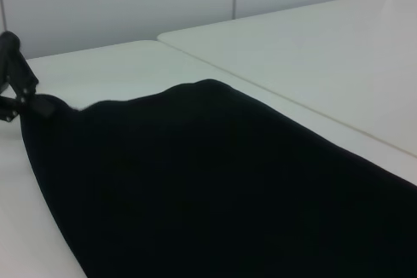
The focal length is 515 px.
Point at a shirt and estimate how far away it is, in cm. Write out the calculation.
Location: (223, 190)
Edge pixels: (37, 181), (407, 181)
Size in pixels = 407 - 37 = 370 px
Actual size ≈ 29.6 cm
Distance from the camera = focal length · actual size / size in pixels = 515 · 29.6 / 370 = 41.2 cm
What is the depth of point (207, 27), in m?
0.88
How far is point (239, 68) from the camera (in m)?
0.68
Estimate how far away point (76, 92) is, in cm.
62.0
